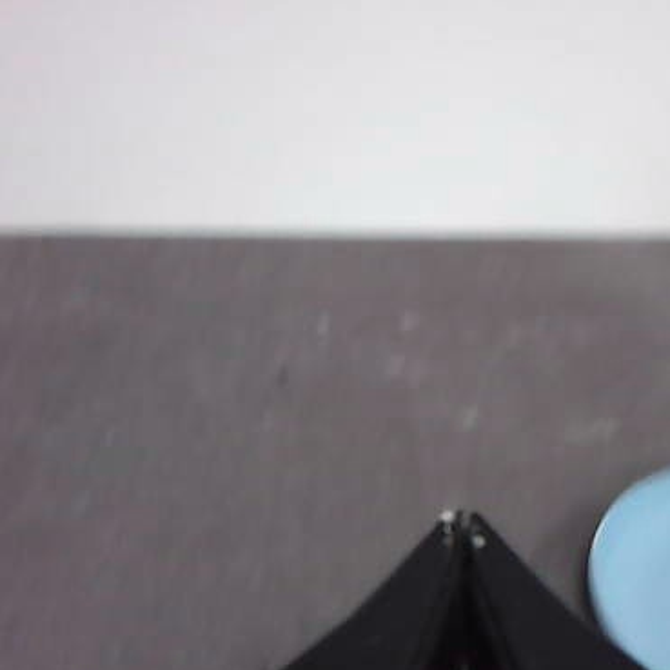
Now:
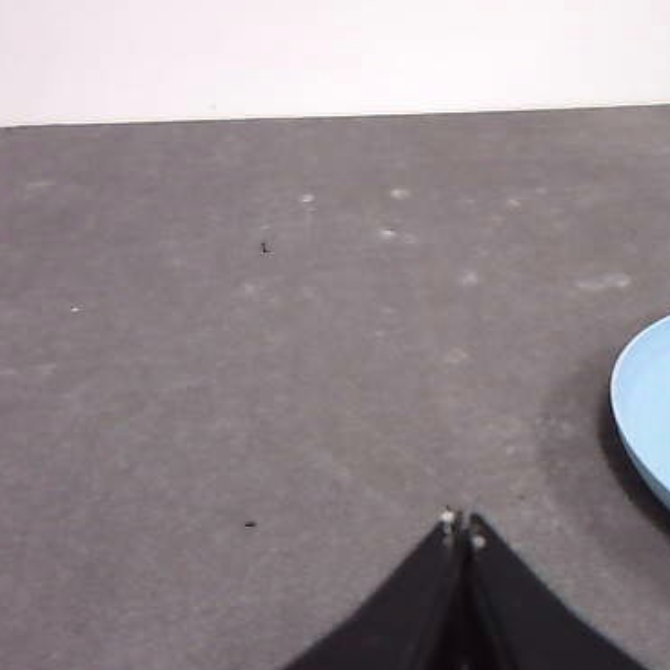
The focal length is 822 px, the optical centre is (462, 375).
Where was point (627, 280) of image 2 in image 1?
[613, 428]
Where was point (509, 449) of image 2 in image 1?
hidden
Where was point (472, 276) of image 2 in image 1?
[472, 417]
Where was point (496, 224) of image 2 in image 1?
[496, 361]
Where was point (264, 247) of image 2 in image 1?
[281, 378]
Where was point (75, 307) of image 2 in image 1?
[108, 436]
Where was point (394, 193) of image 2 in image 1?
[404, 322]
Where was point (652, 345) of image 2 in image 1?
[637, 505]
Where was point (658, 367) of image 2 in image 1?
[635, 532]
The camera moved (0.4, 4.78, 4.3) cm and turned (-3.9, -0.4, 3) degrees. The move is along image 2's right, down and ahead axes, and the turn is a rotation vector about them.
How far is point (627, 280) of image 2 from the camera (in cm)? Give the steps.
Same point in image 1: (613, 428)
Lens distortion: small
Without the rotation = (613, 428) rotated by (3.9, 0.4, -3) degrees = (620, 364)
Shift in y = 364 − 280 = 84 px
Pixels from centre = 364 − 375 = -11 px
Depth = (focal length × move down − pixels from centre × move ahead) / shift = (822 × 4.78 − (-11) × 4.3) / 84 = (3929.16 − (-47.3)) / 84 = 3976.46 / 84 = 47.3 cm
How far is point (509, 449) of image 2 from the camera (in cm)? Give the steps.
Same point in image 1: hidden, so can't triangulate
Depth by eye ≈ 34.0 cm
